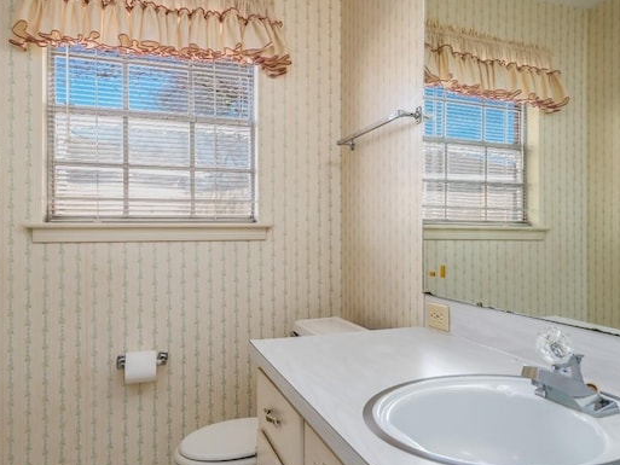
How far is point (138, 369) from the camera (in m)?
2.035
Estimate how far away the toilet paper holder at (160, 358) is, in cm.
208.6
